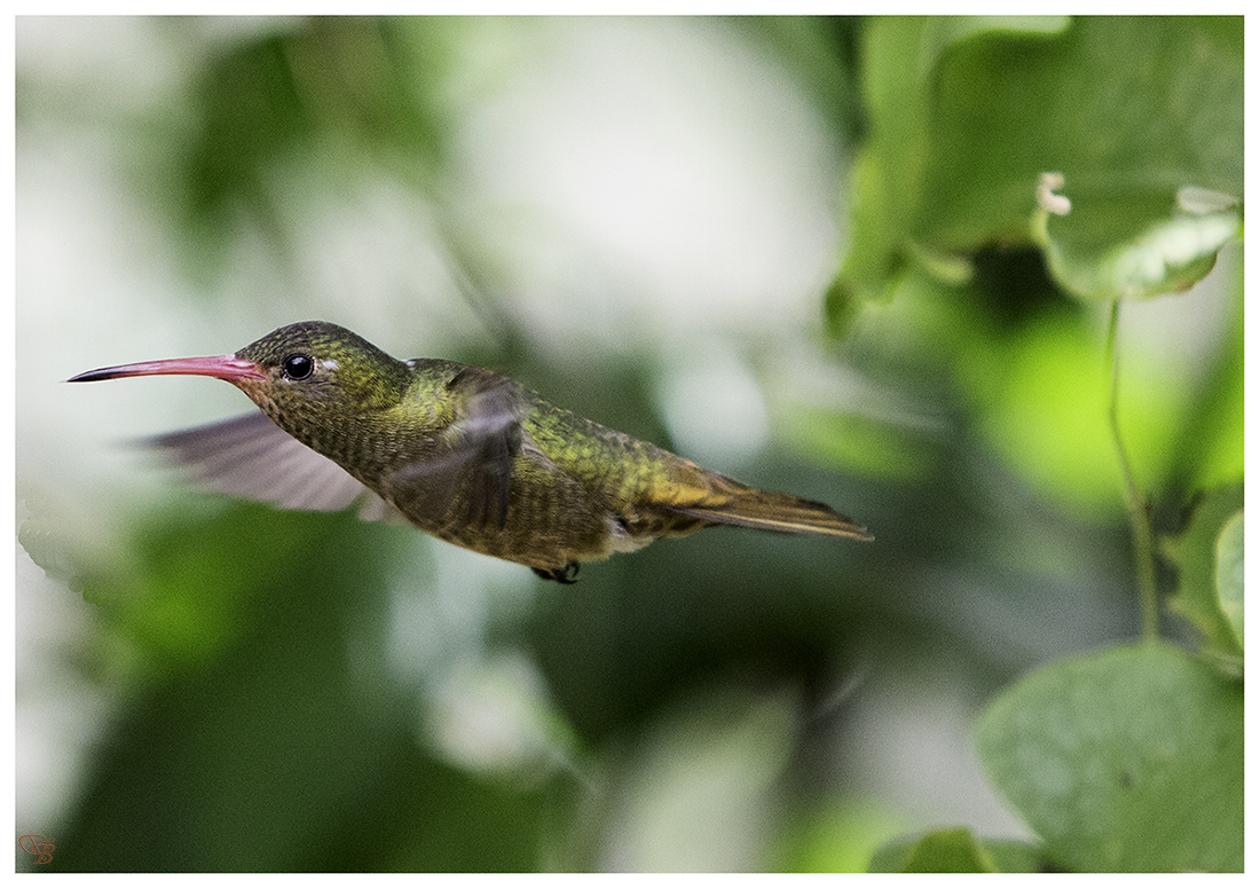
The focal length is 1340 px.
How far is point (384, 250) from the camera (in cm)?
21.1
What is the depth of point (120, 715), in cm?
19.9
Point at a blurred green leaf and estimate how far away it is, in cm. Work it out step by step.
Location: (1036, 126)
Endpoints: (855, 167), (1239, 123)
Size in pixels = √((1239 − 855)² + (167 − 123)²) = 387 px
Physical size ≈ 5.1 cm
Depth = focal length × physical size ÷ size in pixels = 1340 × 5.1 ÷ 387 = 17.7 cm
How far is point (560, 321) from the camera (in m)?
0.209
